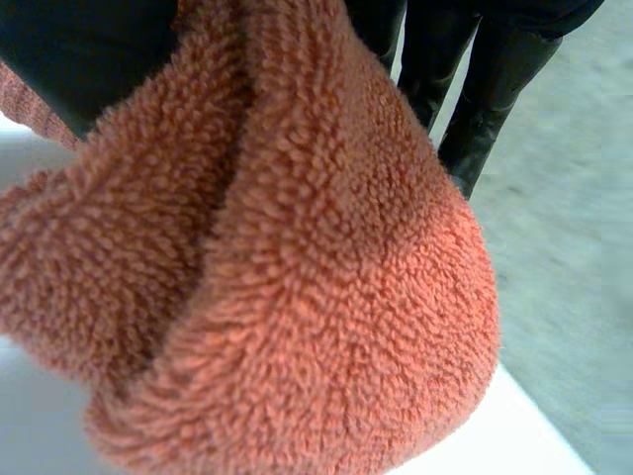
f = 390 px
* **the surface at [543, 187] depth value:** 50.1 cm
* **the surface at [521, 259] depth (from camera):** 51.1 cm
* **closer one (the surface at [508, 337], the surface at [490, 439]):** the surface at [490, 439]
